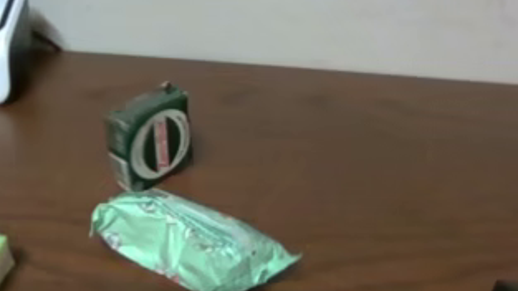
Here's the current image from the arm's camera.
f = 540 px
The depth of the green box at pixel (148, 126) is 37.2cm.
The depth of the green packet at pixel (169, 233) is 31.3cm.
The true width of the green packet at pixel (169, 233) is 4.7cm.
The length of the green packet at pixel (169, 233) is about 10.6cm.
